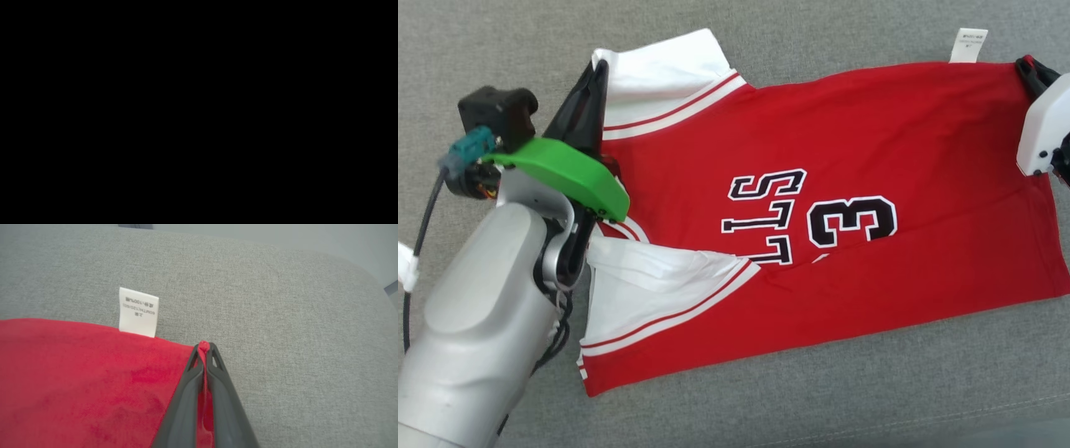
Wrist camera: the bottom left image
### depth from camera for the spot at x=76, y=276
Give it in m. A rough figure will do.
roughly 0.16 meters

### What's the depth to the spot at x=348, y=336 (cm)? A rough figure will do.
roughly 17 centimeters

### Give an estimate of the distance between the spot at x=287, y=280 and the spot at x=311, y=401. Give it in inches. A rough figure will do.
roughly 6 inches

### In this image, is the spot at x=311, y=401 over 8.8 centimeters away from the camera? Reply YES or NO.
YES

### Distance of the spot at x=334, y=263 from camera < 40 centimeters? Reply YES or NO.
YES

